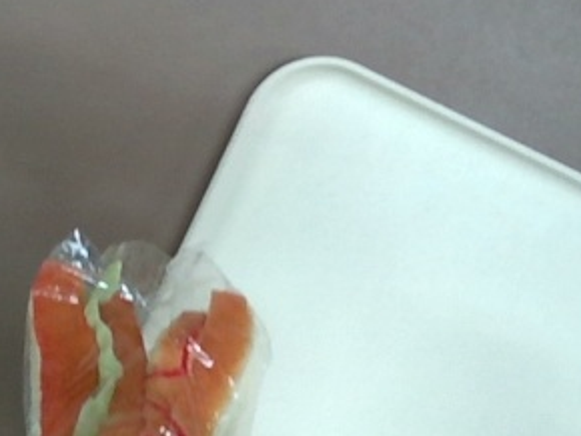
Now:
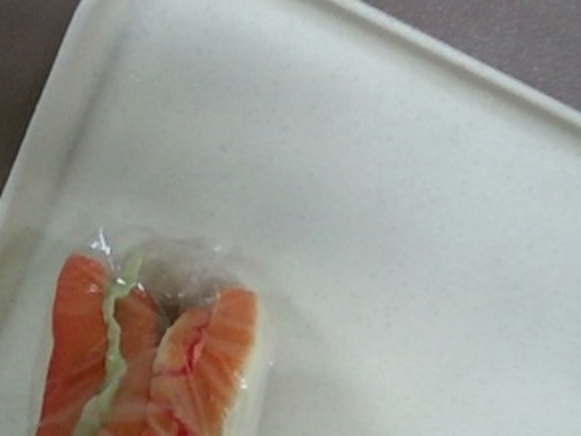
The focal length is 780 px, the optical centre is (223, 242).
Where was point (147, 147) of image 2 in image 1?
[284, 183]
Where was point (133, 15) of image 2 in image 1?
[278, 104]
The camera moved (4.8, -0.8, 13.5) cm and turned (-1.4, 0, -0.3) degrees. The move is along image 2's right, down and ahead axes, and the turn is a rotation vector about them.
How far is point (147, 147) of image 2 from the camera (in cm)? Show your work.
In image 1: (284, 183)
Lens distortion: small
With the camera's turn undone = (284, 183) rotated by (1.4, 0, 0.3) degrees = (284, 164)
Disparity in x = 284 - 147 = 137 px
Pixels from centre = 284 - 223 = 61 px
Depth = (focal length * move right - pixels from centre * move ahead) / disparity = (780 * 4.8 - 61 * 13.5) / 137 = (3744 - 823.5) / 137 = 2920.5 / 137 = 21.3 cm
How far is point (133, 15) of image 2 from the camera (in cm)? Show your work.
In image 1: (278, 104)
Lens distortion: small
With the camera's turn undone = (278, 104) rotated by (1.4, 0, 0.3) degrees = (279, 85)
Disparity in x = 279 - 133 = 146 px
Pixels from centre = 279 - 223 = 56 px
Depth = (focal length * move right - pixels from centre * move ahead) / disparity = (780 * 4.8 - 56 * 13.5) / 146 = (3744 - 756) / 146 = 2988 / 146 = 20.5 cm
